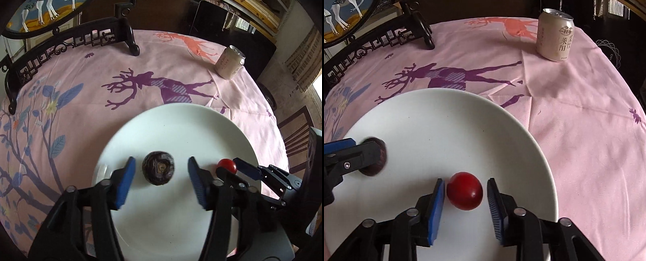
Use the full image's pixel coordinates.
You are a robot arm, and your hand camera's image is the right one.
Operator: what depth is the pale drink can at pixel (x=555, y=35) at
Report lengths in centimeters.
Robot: 19.8 centimeters
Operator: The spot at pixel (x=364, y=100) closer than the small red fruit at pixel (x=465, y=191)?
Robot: No
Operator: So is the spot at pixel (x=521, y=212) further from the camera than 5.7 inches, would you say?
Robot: No
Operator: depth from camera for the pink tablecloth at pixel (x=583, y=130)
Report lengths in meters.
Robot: 0.159 meters
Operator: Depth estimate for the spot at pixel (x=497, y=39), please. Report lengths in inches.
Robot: 11.4 inches
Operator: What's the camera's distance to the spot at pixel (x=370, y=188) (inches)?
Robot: 5.2 inches
